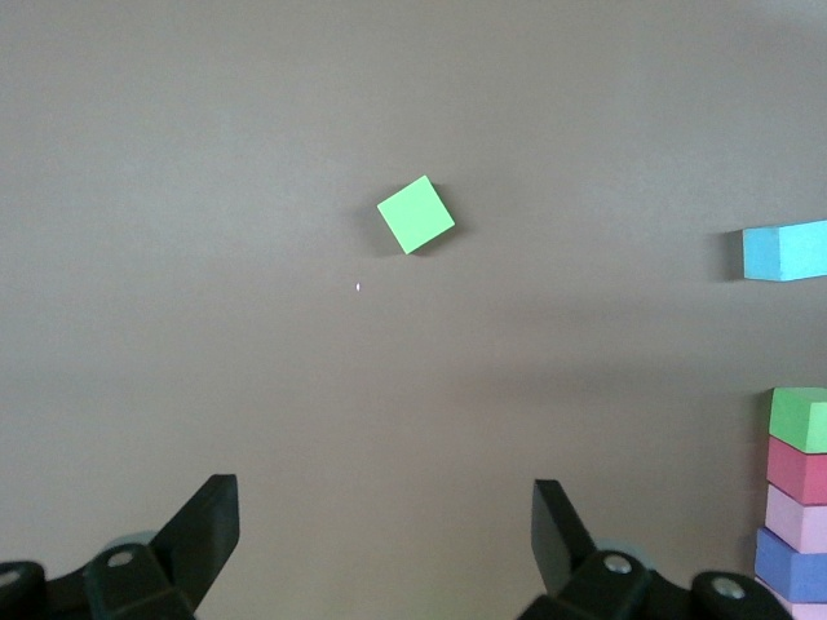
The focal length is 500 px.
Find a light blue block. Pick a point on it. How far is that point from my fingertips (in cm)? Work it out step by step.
Where the fingertips would meet: at (386, 504), depth ≈ 16.4 cm
Light blue block: at (779, 252), depth ≈ 53.5 cm
Forward = object depth − fingertip depth = 53.5 − 16.4 = 37.1 cm
Right of the fingertips ≈ 40.1 cm
Down from the fingertips ≈ -13.0 cm
Total distance = √(forward² + right² + down²) = √(37.1² + 40.1² + (-13.0)²) = 56.2 cm
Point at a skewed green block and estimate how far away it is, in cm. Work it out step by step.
Position in the image: (415, 213)
Opposite edges: (400, 190), (431, 239)
Apparent size = √((431 − 400)² + (239 − 190)²) = 58 px
Physical size ≈ 6.1 cm
Distance = focal length × physical size ÷ apparent size = 500 × 6.1 ÷ 58 = 52.6 cm
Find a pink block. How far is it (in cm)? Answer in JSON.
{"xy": [799, 523], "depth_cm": 58.5}
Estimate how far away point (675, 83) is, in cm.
57.1
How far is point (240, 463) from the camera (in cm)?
63.3
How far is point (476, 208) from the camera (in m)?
0.59
